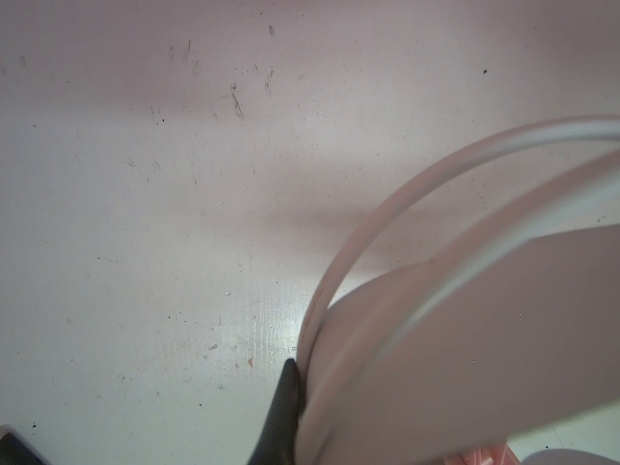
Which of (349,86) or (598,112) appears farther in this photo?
(598,112)

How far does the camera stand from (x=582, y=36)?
20.6 centimetres

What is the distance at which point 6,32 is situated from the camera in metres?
0.160

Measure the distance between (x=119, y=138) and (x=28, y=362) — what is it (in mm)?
189

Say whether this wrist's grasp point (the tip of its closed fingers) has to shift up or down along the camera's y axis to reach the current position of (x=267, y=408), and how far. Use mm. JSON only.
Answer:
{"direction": "down", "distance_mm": 103}

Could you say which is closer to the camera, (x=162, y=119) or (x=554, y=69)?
(x=162, y=119)

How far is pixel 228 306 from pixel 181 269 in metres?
0.047

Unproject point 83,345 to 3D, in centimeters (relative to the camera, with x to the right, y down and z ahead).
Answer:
(-18.6, 8.6, 20.9)

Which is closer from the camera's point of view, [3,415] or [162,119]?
[162,119]

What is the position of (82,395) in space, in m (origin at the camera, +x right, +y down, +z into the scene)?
(-0.194, 0.130, 0.218)

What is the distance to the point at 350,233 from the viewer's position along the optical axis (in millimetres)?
216

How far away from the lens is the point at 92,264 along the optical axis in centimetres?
19.7

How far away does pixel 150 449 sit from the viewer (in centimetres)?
23.7

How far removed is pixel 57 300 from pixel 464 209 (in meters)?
0.337

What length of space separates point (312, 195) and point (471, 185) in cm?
13.4

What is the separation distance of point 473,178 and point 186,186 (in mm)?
231

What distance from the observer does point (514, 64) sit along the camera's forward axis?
0.669 ft

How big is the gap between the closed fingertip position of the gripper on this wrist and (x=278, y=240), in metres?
0.125

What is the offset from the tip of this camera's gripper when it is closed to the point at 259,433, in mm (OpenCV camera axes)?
(-45, 127, 152)

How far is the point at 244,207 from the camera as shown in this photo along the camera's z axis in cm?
20.1

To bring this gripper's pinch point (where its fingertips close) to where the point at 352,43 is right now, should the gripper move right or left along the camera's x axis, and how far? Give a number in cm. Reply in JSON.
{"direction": "right", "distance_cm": 3.3}

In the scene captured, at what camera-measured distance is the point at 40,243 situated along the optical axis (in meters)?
0.189

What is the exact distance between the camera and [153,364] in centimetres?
22.0

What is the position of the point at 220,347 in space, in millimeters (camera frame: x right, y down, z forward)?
(-77, 93, 224)
